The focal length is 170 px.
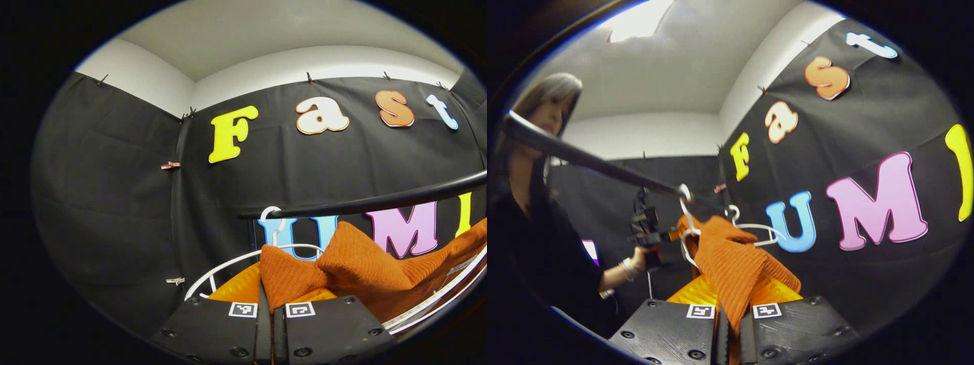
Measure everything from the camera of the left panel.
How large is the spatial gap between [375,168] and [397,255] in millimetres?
387

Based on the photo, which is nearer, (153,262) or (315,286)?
(315,286)

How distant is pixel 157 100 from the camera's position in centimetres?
120.6

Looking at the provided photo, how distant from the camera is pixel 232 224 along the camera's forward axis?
69.8 centimetres

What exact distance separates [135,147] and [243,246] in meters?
0.818

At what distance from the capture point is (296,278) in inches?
3.44

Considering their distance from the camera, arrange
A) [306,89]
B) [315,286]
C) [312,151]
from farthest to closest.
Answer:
[306,89] > [312,151] > [315,286]

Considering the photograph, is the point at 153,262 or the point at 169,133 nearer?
the point at 153,262

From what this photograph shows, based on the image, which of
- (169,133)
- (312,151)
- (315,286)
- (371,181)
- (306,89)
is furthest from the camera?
(169,133)

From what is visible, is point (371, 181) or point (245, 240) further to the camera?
point (245, 240)

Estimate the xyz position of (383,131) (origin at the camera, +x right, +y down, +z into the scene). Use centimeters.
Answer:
(56.3, -24.8, 45.3)

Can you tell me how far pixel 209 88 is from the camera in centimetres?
158.1

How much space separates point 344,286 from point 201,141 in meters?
1.001

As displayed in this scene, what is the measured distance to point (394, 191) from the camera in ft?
1.284

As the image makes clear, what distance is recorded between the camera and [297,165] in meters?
0.619

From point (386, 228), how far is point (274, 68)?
65.15 inches

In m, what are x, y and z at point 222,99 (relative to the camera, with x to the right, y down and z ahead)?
(-0.239, -0.896, 1.366)

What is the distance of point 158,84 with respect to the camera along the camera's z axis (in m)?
1.224

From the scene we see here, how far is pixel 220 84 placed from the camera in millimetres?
1505

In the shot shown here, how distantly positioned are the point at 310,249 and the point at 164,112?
1.269 metres

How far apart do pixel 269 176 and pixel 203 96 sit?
1513 mm

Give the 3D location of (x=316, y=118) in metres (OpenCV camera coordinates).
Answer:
(0.320, -0.336, 0.629)

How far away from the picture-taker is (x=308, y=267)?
0.096 meters
